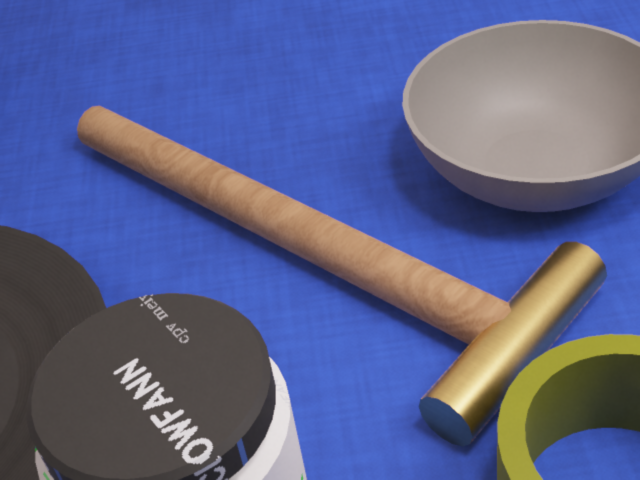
Operator: Distance of the bowl at [530, 113] relative to the spot at [419, 297]?
[A] 27.7 cm
[B] 16.5 cm
[C] 46.4 cm
Robot: [B] 16.5 cm
Operator: In this image, which is closer: the hammer at [381, 272] or the spot at [428, 174]?
[A] the hammer at [381, 272]
[B] the spot at [428, 174]
Robot: [A] the hammer at [381, 272]
Operator: What's the 3D distance the spot at [428, 174] to the hammer at [381, 272]?
[A] 2.5 cm
[B] 10.1 cm
[C] 6.3 cm
[D] 4.0 cm
Robot: [B] 10.1 cm
Operator: Camera-to-bowl at [530, 113] range?
[A] 57.0 cm
[B] 87.8 cm
Robot: [A] 57.0 cm
Operator: The spot at [323, 369] farther than the spot at [528, 411] by?
[A] 5.4 cm
[B] 13.4 cm
[C] 8.5 cm
[D] 21.2 cm
Robot: [C] 8.5 cm
Operator: Depth to the spot at [472, 222], please.
[A] 92.4 cm
[B] 52.0 cm
Robot: [B] 52.0 cm
Operator: Would the spot at [419, 297] be more than 20 cm from the camera in this shot?
[A] Yes
[B] No
Robot: [A] Yes
Operator: What's the as-the-crow-flies distance from the spot at [308, 321] to the spot at [528, 411]?
[A] 13.8 cm
[B] 6.3 cm
[C] 30.0 cm
Robot: [A] 13.8 cm
